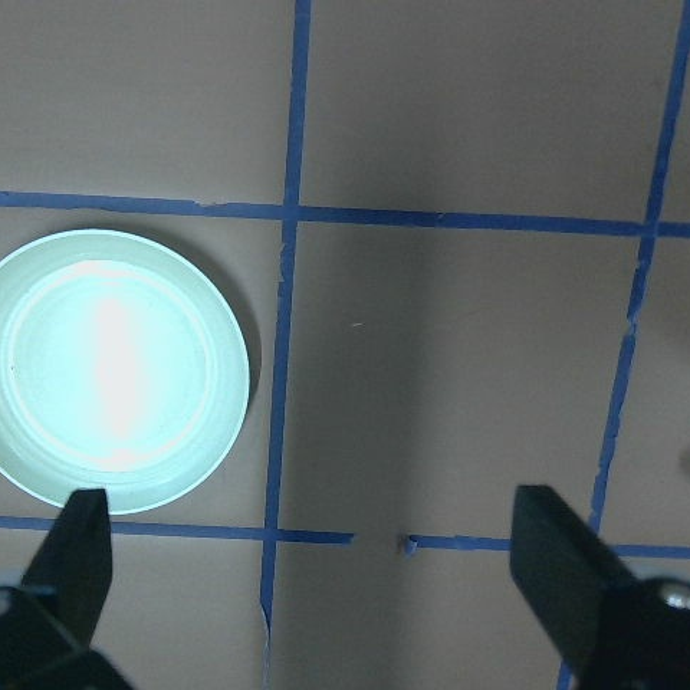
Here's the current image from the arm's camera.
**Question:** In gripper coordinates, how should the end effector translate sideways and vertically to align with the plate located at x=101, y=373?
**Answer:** left 13.0 cm / down 4.6 cm

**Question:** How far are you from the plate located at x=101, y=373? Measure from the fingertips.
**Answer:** roughly 33.1 cm

